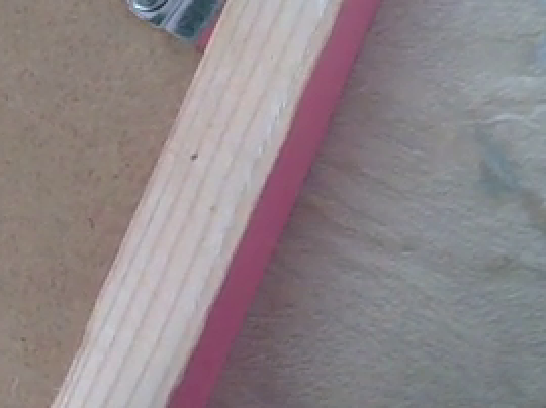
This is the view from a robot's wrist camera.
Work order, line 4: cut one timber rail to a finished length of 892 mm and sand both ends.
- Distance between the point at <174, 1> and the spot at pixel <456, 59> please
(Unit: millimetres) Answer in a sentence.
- The point at <174, 1> and the spot at pixel <456, 59> sit about 42 mm from each other.
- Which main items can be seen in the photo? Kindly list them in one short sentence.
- The photo shows a length of pale wood, a shiny metal fitting and part of a flat brown board.
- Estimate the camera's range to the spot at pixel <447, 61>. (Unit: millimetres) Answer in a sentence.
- The spot at pixel <447, 61> lies at roughly 118 mm from the camera.
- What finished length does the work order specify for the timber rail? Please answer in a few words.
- 892 mm
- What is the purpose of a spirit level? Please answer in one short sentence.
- A spirit level shows whether a surface is perfectly horizontal or vertical.
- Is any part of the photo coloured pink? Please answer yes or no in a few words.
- Yes, part of it is pink.
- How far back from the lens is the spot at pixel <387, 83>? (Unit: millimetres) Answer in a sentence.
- From the lens, the spot at pixel <387, 83> is about 118 mm away.
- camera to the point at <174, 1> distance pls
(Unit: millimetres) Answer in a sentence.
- The camera is separated from the point at <174, 1> by 123 mm.
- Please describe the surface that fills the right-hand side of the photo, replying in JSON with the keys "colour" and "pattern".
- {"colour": "pale greyish beige", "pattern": "mottled and streaky"}
